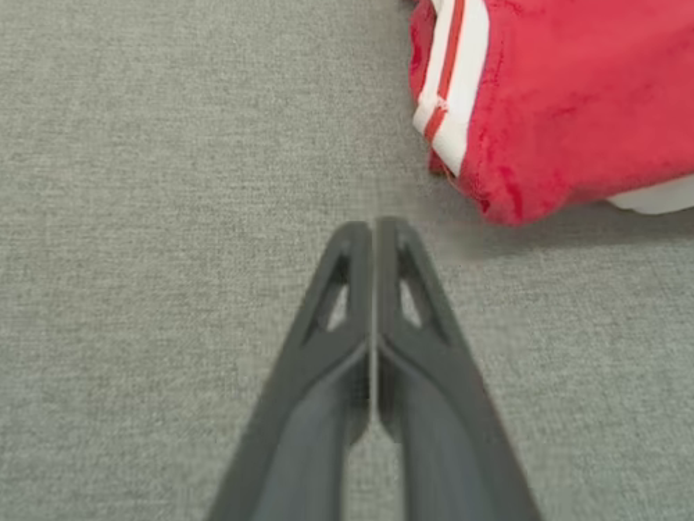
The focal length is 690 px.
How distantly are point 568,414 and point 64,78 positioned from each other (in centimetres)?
19.7

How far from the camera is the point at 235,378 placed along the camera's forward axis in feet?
0.578

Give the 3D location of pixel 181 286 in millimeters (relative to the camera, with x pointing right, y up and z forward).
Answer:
(-45, -7, 190)

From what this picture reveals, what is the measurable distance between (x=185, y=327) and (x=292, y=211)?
0.049m

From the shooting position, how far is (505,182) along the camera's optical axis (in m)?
0.191

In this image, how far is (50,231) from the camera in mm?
197

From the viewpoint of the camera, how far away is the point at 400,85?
0.255 meters

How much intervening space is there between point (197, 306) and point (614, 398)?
0.367ft

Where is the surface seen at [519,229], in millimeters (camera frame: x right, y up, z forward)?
(54, 10, 215)

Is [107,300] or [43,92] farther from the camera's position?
[43,92]

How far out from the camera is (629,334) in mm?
195

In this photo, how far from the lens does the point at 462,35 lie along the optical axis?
207 mm

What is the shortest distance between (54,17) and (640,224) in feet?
0.757

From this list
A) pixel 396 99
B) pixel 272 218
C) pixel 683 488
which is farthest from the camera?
pixel 396 99

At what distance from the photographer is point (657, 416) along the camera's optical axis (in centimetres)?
18.1

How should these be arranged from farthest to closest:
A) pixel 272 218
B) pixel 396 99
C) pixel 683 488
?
pixel 396 99 → pixel 272 218 → pixel 683 488

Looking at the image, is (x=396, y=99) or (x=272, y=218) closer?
(x=272, y=218)

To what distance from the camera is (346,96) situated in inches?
9.71

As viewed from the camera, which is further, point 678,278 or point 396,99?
point 396,99

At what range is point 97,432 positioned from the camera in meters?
0.166

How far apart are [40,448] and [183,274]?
5.5 centimetres

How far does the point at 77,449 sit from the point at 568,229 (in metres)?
0.152

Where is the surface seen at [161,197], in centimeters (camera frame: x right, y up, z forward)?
(-5.6, 1.9, 20.8)
